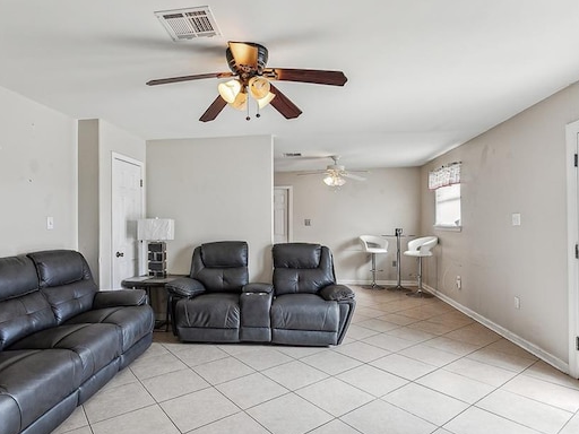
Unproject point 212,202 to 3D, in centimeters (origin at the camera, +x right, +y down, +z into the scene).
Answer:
(-105, -19, 460)

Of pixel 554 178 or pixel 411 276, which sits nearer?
pixel 554 178

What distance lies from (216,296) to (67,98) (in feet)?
8.09

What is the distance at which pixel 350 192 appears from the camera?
7.44m

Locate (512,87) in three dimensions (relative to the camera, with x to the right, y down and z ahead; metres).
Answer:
(1.86, -1.09, 3.09)

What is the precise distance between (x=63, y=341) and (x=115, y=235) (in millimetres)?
1919

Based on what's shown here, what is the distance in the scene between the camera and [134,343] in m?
2.99

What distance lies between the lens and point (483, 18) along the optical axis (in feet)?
6.71

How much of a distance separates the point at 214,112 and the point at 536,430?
119 inches

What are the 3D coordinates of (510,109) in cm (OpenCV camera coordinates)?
(220, -108, 368)

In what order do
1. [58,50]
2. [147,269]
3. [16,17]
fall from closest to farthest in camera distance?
[16,17], [58,50], [147,269]

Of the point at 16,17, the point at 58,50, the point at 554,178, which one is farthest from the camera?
the point at 554,178

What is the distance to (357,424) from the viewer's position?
2282 millimetres

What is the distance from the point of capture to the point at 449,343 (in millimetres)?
3909

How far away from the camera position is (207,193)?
461 centimetres

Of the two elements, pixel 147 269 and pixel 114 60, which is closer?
pixel 114 60

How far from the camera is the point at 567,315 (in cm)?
316

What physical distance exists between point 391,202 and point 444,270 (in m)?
1.87

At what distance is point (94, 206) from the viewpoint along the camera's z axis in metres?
3.69

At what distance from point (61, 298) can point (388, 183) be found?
621cm

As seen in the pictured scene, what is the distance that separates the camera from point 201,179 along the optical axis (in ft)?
15.2

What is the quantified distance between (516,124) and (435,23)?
2404 mm
